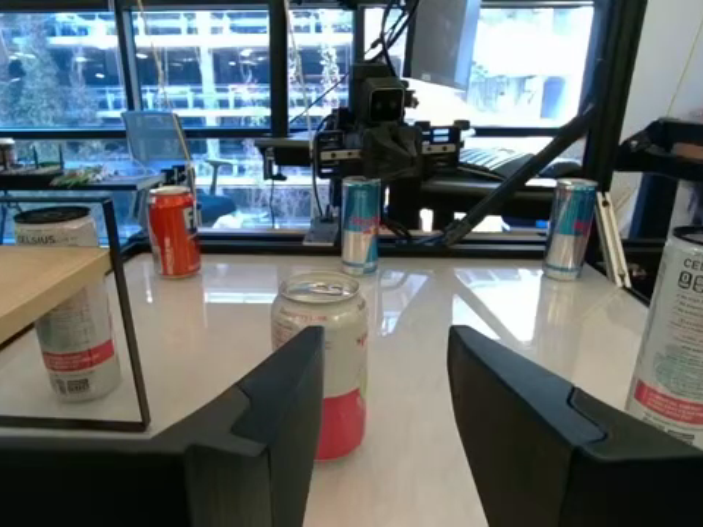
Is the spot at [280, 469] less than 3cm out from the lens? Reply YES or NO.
NO.
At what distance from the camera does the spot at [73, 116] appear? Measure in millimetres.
3019mm, roughly.
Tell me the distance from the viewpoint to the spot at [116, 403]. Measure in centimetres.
It's roughly 38.5cm from the lens.
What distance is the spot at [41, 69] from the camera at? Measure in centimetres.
Estimated at 291.7cm.
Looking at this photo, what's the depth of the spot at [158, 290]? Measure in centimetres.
62.0cm.
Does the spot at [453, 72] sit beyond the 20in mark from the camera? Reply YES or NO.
YES.
